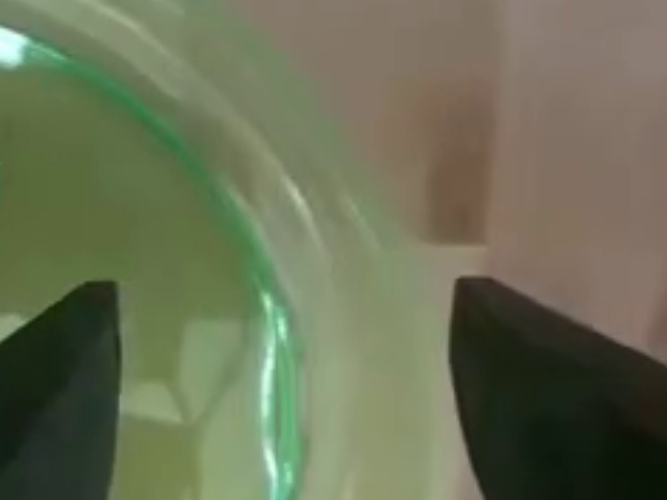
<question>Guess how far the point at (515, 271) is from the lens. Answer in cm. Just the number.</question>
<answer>14</answer>
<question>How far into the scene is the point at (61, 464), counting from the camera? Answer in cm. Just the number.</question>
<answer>8</answer>
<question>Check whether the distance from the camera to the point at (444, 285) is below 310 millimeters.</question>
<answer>yes</answer>
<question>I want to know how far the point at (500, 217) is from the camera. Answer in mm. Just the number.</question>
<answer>135</answer>
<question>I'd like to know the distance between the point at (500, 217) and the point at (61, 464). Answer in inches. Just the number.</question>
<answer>3</answer>
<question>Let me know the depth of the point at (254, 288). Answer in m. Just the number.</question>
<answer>0.13</answer>
